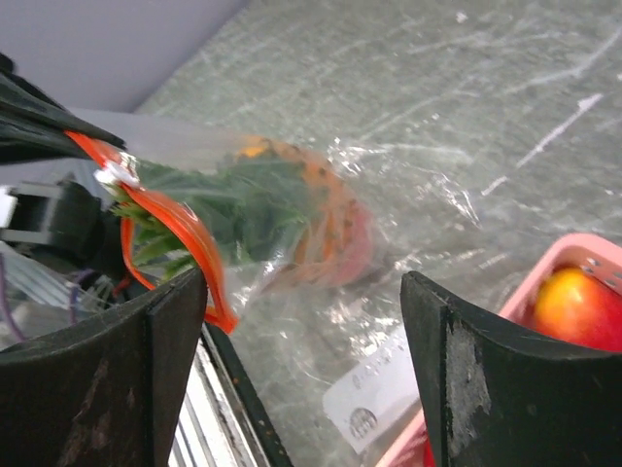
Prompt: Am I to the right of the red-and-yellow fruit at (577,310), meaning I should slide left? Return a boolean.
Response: false

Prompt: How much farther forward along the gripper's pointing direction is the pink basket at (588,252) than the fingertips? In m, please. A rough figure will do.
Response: 0.06

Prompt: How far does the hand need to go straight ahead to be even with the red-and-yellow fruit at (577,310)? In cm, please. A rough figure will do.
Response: 3

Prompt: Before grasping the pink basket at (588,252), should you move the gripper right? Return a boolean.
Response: true

